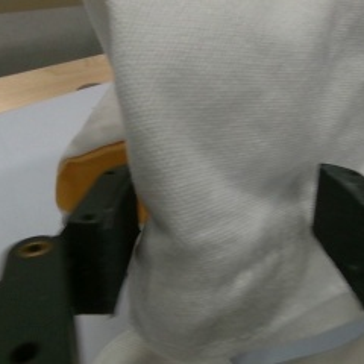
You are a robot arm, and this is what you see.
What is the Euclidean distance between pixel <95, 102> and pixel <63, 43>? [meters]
1.815
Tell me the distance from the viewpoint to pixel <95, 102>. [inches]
13.8
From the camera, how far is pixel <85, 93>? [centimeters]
35.9
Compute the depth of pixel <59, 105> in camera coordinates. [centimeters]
33.8
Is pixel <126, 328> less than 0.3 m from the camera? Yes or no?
yes
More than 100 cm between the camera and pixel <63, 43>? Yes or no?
yes
